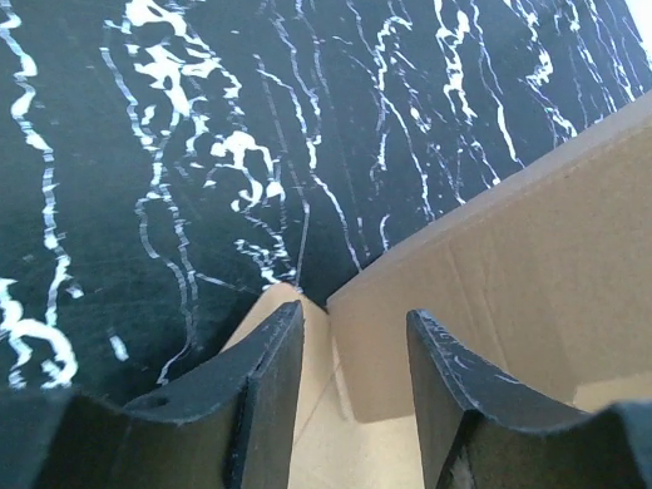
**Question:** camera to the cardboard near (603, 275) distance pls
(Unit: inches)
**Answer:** 5.6 inches

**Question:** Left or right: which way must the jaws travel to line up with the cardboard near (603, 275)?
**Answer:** right

